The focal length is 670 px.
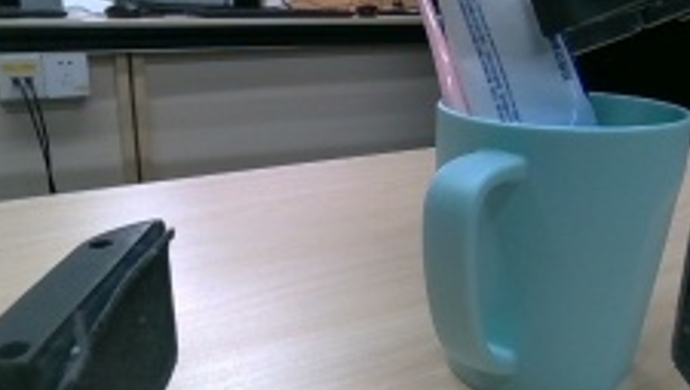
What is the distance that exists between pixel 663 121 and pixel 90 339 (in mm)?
220

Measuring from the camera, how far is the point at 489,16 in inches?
8.97

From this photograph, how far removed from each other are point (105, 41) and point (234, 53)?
18.39 inches

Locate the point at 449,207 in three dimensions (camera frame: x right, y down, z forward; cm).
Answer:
(2.9, 0.4, 18.6)

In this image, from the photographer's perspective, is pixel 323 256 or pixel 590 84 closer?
pixel 323 256

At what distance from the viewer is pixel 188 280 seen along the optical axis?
33.8 centimetres

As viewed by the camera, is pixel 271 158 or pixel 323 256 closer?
pixel 323 256

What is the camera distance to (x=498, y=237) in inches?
8.18

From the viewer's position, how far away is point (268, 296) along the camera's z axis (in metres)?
0.319

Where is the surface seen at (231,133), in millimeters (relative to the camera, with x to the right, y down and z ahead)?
(-267, -144, 1582)

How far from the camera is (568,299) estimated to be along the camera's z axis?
214mm

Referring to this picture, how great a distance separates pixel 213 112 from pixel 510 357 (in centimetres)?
139.6

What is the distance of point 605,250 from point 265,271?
0.186 meters

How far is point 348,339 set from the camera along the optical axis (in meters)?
0.279

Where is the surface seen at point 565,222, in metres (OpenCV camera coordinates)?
(0.068, 0.009, 0.203)

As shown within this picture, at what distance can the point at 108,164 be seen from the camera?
1.447m

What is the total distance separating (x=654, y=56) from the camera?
1.389 metres

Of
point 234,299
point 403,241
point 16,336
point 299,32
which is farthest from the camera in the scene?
point 299,32

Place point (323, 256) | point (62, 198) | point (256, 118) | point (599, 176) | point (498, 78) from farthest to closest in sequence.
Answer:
point (256, 118), point (62, 198), point (323, 256), point (498, 78), point (599, 176)

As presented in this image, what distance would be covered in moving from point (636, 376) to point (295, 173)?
0.340m

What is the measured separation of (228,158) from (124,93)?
0.283m

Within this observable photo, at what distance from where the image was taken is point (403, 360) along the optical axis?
0.260 meters

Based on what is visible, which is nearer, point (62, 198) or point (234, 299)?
point (234, 299)
